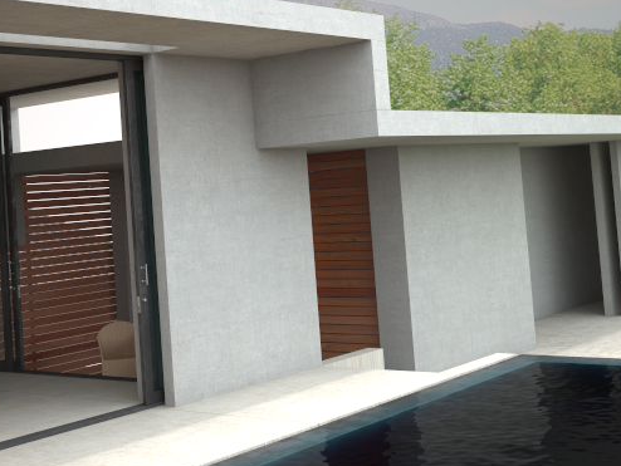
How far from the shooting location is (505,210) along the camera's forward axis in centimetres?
1579

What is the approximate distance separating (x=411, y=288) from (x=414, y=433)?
5.06 m

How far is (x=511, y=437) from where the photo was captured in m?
8.39

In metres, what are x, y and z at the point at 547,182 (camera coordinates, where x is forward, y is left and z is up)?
(20.41, -4.28, 0.93)

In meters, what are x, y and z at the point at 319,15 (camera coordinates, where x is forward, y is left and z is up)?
(9.78, -0.09, 1.93)

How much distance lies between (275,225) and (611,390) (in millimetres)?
3671

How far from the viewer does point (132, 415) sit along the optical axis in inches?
397

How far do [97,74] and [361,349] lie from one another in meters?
4.41

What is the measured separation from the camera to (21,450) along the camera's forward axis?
8919 mm

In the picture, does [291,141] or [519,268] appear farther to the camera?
[519,268]

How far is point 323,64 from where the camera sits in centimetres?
1078

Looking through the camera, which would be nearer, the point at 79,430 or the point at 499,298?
the point at 79,430

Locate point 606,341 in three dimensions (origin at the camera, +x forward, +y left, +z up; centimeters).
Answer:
(1665, -429, -154)

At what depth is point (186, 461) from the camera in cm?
822

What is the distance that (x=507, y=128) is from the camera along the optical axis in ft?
41.4

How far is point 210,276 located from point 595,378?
368 centimetres

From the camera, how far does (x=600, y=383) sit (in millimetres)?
10247

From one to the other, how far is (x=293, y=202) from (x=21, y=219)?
483 centimetres

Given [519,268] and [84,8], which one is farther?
[519,268]

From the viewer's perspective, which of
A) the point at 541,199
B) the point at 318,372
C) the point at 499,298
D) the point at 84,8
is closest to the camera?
the point at 84,8

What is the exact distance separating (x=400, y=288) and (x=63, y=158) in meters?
4.36

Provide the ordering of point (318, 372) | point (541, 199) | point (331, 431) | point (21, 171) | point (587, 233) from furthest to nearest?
point (587, 233), point (541, 199), point (21, 171), point (318, 372), point (331, 431)

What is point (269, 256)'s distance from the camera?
11.5 m
